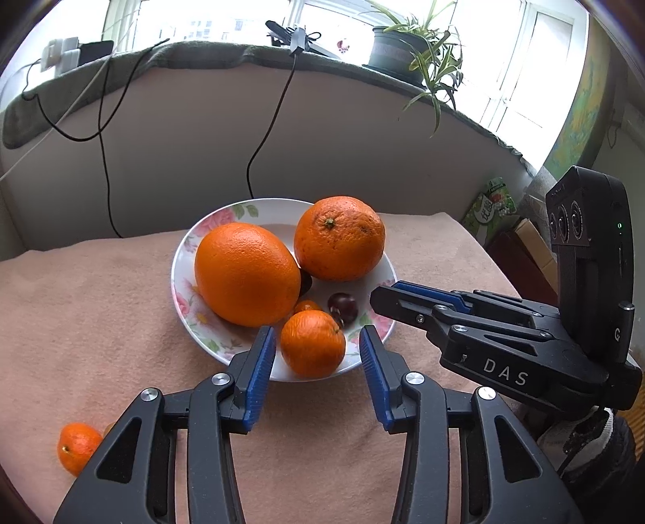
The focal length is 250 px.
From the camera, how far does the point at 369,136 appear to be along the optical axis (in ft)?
1.264

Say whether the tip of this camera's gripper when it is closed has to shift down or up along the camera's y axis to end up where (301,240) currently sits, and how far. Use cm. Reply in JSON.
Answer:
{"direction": "up", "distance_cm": 5.6}

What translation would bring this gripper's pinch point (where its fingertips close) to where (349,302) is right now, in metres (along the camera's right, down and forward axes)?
(0.024, -0.010, 0.049)

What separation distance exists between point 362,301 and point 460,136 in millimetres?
518

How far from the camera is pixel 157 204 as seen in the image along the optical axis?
1.032 ft

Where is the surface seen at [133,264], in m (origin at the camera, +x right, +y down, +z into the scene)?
(-0.168, -0.003, 0.181)

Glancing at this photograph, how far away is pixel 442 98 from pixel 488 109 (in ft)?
5.389

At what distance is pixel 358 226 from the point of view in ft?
0.569

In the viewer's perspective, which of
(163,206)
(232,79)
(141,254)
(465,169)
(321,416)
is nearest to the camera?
(321,416)

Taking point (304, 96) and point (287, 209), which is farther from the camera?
point (304, 96)

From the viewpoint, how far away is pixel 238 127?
293mm

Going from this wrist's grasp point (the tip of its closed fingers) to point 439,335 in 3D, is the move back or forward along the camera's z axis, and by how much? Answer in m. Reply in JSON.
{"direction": "back", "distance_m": 0.024}

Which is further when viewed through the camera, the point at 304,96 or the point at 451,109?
the point at 451,109

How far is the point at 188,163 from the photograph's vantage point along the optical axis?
29.7cm

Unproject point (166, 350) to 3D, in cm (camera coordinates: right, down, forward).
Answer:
(-10.7, 5.8, 14.4)

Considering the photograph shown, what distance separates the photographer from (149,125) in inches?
9.09

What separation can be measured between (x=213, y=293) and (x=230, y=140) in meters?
0.261

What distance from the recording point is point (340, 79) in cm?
29.1

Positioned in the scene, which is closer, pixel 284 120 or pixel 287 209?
pixel 287 209

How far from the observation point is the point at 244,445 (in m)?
0.118

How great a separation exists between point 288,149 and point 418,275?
0.264m

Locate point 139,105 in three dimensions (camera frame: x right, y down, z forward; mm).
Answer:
(-229, -208, 203)

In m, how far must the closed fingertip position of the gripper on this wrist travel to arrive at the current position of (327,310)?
0.065

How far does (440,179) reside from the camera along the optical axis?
1.770 ft

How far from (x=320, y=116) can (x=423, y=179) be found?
308 mm

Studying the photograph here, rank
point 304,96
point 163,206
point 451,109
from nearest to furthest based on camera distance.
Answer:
point 304,96, point 163,206, point 451,109

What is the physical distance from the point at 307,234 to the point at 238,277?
0.067m
